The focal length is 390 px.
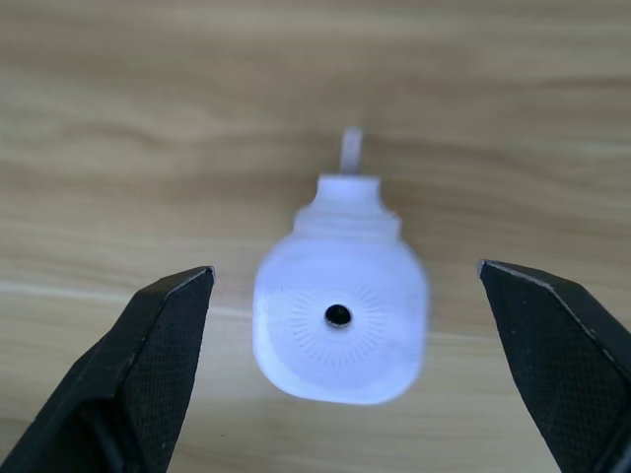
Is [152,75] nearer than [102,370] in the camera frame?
No

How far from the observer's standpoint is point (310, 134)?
0.148m

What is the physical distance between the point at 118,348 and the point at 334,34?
0.129m

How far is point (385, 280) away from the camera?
108 mm

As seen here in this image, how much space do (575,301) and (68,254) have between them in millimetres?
185

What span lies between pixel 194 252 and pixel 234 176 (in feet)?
0.118

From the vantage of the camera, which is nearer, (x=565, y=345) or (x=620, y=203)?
(x=565, y=345)

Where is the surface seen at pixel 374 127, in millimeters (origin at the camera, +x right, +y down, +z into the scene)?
(22, -41, 145)

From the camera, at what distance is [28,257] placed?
0.170 meters

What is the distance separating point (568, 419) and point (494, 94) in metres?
0.115

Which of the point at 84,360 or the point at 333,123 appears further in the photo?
the point at 333,123

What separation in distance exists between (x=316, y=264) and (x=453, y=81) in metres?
0.088

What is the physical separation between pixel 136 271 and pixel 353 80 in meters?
0.119

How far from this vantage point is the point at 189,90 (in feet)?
0.492

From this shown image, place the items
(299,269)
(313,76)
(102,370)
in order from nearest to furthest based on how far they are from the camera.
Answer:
(102,370)
(299,269)
(313,76)

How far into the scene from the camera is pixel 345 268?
109mm

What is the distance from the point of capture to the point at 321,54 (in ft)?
0.472

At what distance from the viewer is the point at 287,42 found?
5.68 inches

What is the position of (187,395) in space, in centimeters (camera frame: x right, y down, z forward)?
(-2.8, 3.4, 8.2)

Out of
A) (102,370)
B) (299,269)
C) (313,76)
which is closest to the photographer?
(102,370)

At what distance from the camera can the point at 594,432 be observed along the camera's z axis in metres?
0.062

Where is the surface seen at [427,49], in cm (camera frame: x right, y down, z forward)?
(4.1, -6.9, 14.0)

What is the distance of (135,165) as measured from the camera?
0.515 feet
